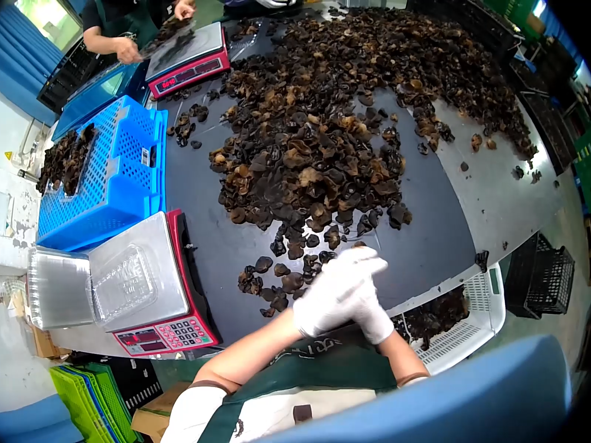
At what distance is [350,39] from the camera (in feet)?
1.803

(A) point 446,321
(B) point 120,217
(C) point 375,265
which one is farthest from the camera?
(A) point 446,321

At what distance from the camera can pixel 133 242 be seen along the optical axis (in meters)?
0.401

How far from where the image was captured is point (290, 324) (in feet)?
0.964

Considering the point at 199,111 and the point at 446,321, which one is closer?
the point at 199,111

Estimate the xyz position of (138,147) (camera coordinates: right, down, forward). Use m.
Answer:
(-0.439, -0.216, 0.505)

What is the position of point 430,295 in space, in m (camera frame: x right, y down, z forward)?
(0.317, 0.167, 0.438)

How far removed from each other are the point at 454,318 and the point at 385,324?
0.823 metres

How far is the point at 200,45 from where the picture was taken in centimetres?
53.8

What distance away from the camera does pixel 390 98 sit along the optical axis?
544 mm

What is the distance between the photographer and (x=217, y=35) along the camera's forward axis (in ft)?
1.793

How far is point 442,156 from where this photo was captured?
0.501m

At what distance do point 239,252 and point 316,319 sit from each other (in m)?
0.262

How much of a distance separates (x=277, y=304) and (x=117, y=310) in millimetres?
372

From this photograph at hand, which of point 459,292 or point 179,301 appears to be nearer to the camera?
point 179,301

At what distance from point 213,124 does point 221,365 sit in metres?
0.594

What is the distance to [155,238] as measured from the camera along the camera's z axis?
15.70 inches

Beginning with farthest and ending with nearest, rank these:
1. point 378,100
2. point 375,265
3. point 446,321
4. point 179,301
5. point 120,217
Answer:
1. point 446,321
2. point 378,100
3. point 120,217
4. point 179,301
5. point 375,265

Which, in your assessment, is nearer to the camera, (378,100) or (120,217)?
(120,217)

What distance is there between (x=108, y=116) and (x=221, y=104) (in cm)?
35.7

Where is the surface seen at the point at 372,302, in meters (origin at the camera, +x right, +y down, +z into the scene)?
(0.137, 0.141, 0.364)

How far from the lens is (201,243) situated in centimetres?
50.3

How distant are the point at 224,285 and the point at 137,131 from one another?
1.606ft
